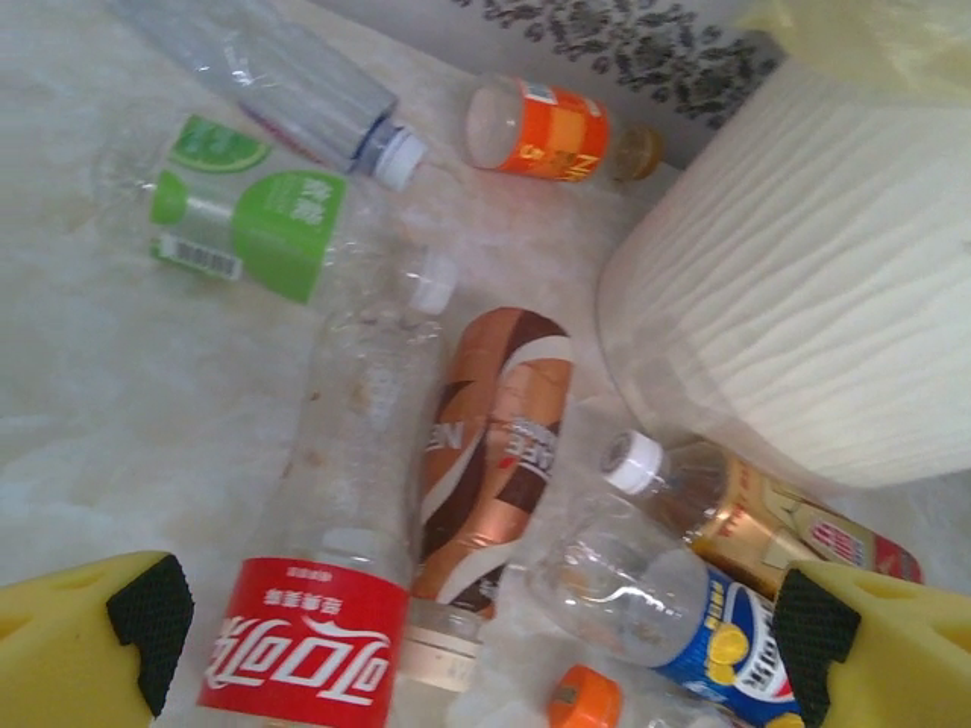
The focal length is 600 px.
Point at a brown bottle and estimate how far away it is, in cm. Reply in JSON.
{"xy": [493, 455], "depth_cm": 25.0}
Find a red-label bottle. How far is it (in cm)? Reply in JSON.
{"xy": [304, 652], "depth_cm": 18.1}
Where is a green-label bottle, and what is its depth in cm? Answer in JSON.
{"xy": [251, 213], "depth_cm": 25.2}
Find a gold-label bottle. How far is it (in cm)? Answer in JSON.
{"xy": [759, 524], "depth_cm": 28.6}
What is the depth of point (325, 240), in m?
0.262
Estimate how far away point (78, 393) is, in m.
0.241
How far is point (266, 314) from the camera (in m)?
0.293
